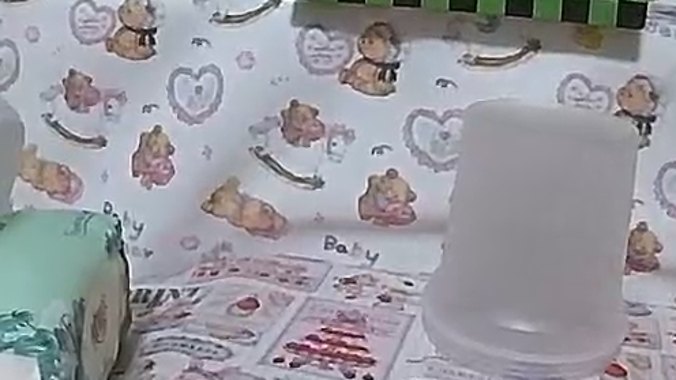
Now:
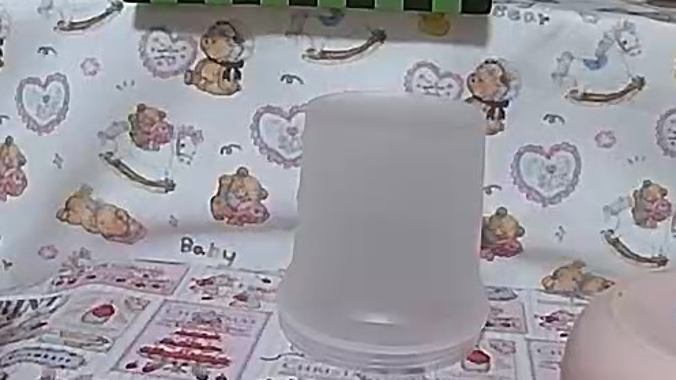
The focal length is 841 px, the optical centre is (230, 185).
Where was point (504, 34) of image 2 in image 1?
[655, 50]
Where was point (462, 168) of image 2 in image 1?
[610, 181]
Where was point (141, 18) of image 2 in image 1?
[299, 14]
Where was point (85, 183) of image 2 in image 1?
[232, 176]
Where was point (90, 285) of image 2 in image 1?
[233, 278]
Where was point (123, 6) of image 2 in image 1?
[281, 1]
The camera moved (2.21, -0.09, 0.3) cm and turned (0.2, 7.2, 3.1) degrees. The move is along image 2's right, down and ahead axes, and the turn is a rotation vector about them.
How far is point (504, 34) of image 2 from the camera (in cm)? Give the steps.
Same point in image 1: (655, 50)
Lens distortion: too large to triangulate
Depth by eye ≈ 38.8 cm
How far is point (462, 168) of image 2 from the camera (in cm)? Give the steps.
Same point in image 1: (610, 181)
Lens distortion: too large to triangulate
Depth by eye ≈ 35.8 cm
